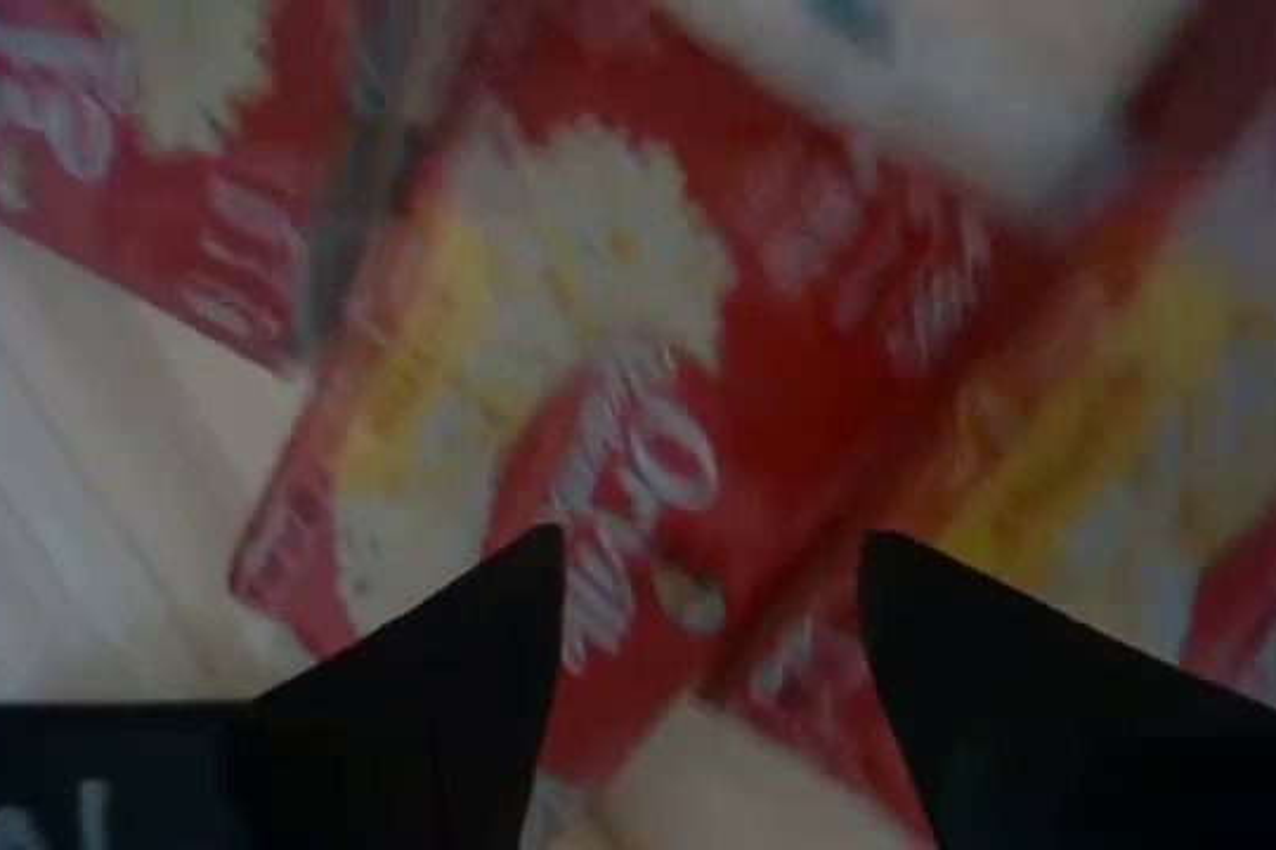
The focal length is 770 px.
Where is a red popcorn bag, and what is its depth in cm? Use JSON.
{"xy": [679, 303], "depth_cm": 12.9}
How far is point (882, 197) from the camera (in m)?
0.116
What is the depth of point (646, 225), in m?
0.129
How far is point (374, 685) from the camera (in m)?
0.062
